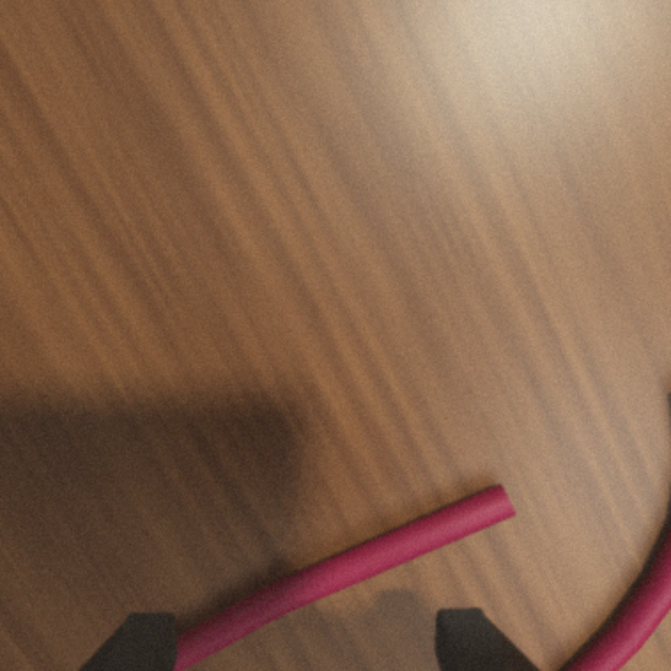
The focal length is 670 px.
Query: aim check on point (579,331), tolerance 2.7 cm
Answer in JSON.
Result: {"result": false}
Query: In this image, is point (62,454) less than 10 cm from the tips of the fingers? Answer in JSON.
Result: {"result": true}
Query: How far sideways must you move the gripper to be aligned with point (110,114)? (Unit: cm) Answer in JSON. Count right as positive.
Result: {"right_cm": -3.2}
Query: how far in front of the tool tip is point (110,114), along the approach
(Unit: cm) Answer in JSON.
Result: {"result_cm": 2.9}
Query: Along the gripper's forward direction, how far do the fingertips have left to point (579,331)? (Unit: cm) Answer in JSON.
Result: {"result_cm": 2.4}
